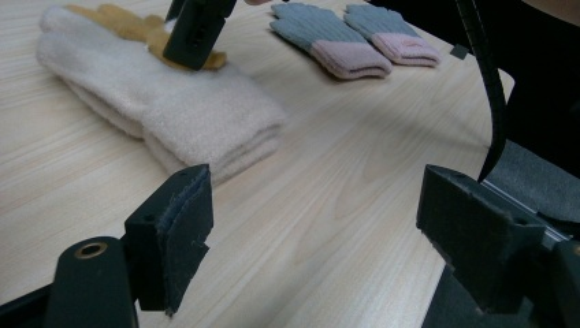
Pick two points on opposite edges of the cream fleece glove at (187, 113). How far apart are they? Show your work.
Physical size ≈ 16.2 cm
Edge pixels: (41, 65), (277, 144)
Apparent size = √((277 − 41)² + (144 − 65)²) = 249 px
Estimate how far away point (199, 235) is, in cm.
8.7
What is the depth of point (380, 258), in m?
0.173
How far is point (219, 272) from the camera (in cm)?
14.7
